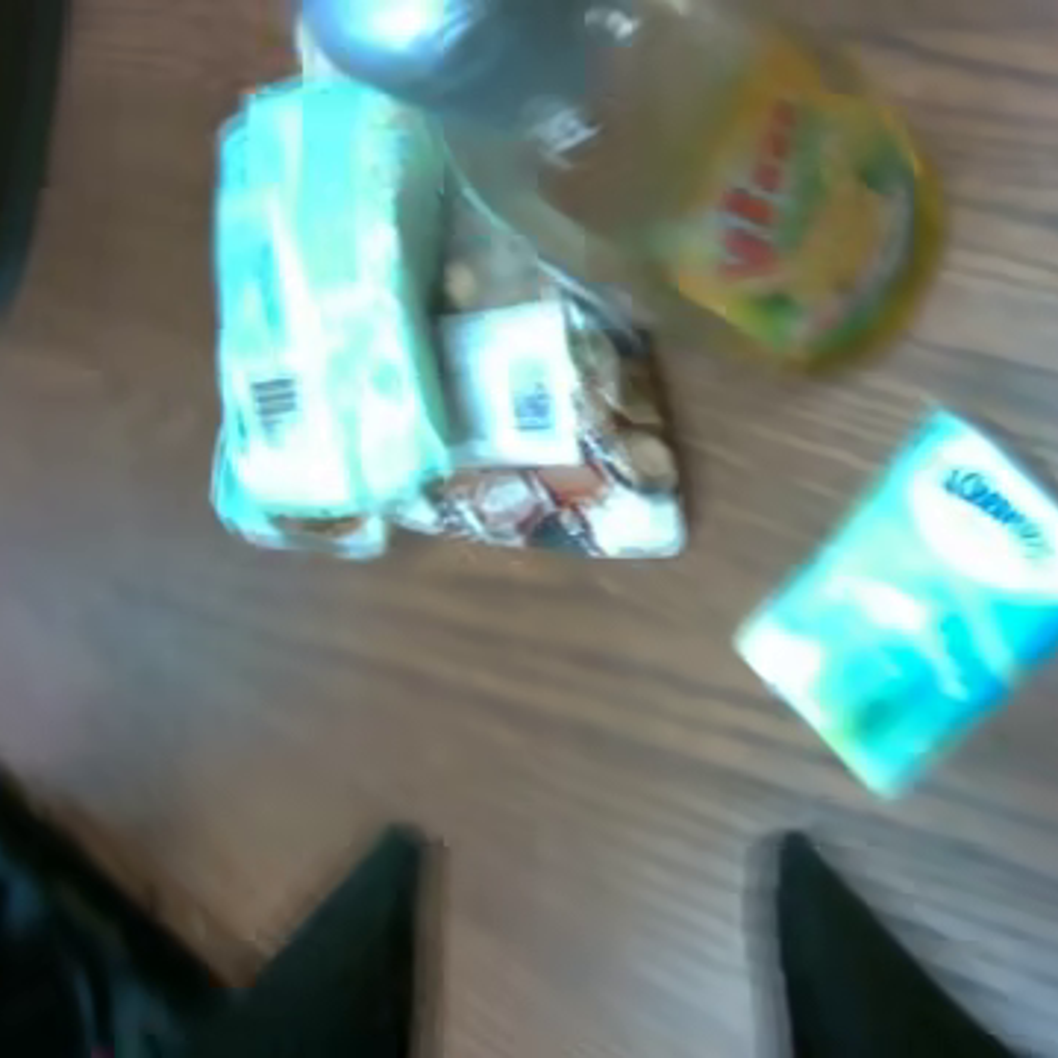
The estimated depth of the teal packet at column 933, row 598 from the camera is 20 cm.
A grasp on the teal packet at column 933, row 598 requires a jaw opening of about 5 cm.
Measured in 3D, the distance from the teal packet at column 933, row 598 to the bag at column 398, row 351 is 15 cm.
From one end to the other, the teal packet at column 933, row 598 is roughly 7 cm.
